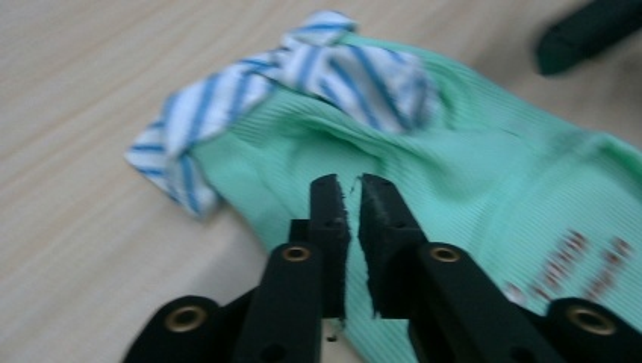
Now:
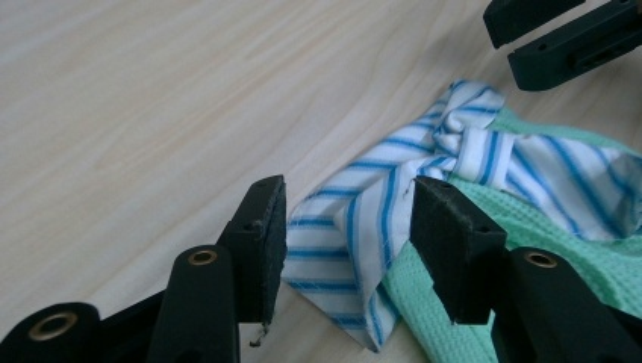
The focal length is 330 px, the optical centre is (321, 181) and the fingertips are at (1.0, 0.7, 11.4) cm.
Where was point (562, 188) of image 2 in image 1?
[368, 91]
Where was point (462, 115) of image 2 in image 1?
[302, 35]
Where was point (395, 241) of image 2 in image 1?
[205, 128]
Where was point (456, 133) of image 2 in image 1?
[291, 50]
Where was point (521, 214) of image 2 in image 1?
[333, 117]
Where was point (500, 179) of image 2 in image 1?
[312, 84]
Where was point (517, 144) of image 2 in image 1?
[330, 55]
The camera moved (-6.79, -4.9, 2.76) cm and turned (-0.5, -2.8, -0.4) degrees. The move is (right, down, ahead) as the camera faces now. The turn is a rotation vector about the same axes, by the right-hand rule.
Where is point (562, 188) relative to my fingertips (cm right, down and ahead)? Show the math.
Match in image 1: (368, 91)
Lens distortion: small
With the camera's turn undone = (368, 91) rotated by (0.5, 2.8, 0.4) degrees = (385, 88)
Parallax in x = 385 - 562 = -177 px
Pixels from centre = 385 - 321 = 64 px
Depth = (focal length · move right - pixels from centre · move ahead) / parallax = (330 · (-6.79) - 64 · 2.76) / (-177) = (-2240.7 - 176.64) / (-177) = -2417.34 / (-177) = 13.7 cm
Right of the camera = (x - centre x) · depth / focal length = (562 - 321) · 13.7 / 330 = 10.0 cm
Down from the camera = (y - centre y) · depth / focal length = (188 - 181) · 13.7 / 330 = 0.3 cm
Offset = (right, down, depth) - fingertips = (10.0, 0.3, 13.7) - (1.0, 0.7, 11.4) = (9.0, -0.4, 2.3) cm
If I closed now, would that point be between the fingertips? no
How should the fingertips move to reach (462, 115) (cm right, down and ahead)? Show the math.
Match in image 1: (302, 35)
Lens distortion: small
With the camera's turn undone = (302, 35) rotated by (0.5, 2.8, 0.4) degrees = (319, 32)
Parallax in x = 319 - 462 = -143 px
Pixels from centre = 319 - 321 = -2 px
Depth = (focal length · move right - pixels from centre · move ahead) / parallax = (330 · (-6.79) - (-2) · 2.76) / (-143) = (-2240.7 - (-5.52)) / (-143) = -2235.18 / (-143) = 15.6 cm
Right of the camera = (x - centre x) · depth / focal length = (462 - 321) · 15.6 / 330 = 6.7 cm
Down from the camera = (y - centre y) · depth / focal length = (115 - 181) · 15.6 / 330 = -3.1 cm
Offset = (right, down, depth) - fingertips = (6.7, -3.1, 15.6) - (1.0, 0.7, 11.4) = (5.7, -3.8, 4.2) cm
If I closed now, would that point be between the fingertips? no
